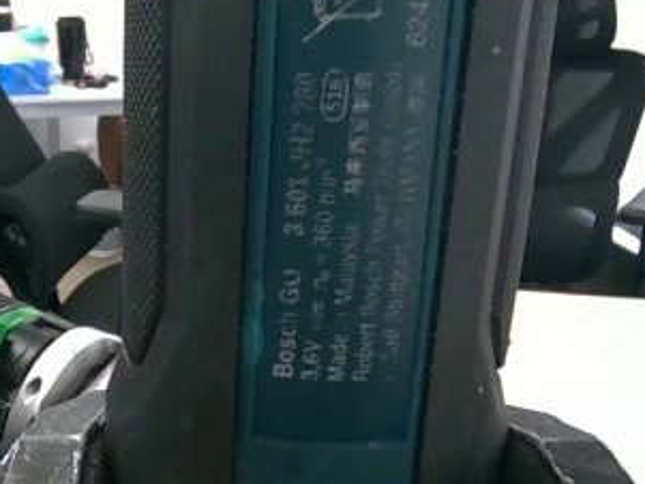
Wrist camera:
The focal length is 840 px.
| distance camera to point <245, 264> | 2.5 inches. |
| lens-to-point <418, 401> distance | 2.7 inches. |
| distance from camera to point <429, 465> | 2.7 inches. |
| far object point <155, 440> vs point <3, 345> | Point <3, 345>. |
